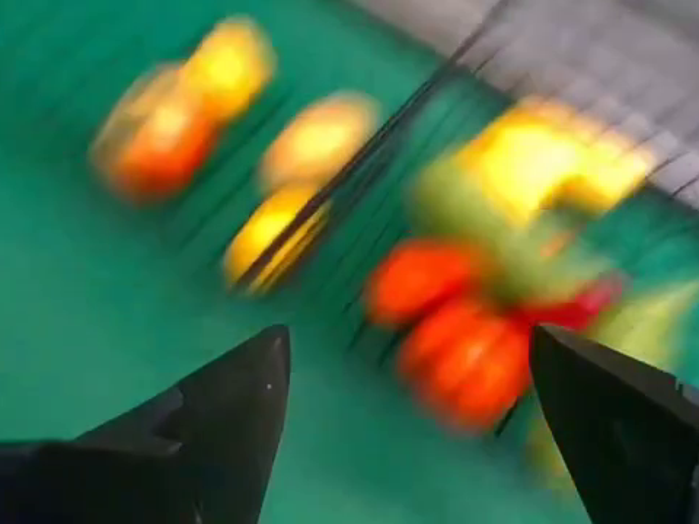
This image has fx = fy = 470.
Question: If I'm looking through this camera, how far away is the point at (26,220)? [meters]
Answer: 0.420

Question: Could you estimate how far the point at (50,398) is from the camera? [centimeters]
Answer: 36.8

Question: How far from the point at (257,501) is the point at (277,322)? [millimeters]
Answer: 296

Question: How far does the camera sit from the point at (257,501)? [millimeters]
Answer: 85

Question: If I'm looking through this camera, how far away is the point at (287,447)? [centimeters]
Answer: 34.6

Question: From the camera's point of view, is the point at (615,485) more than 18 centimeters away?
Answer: No

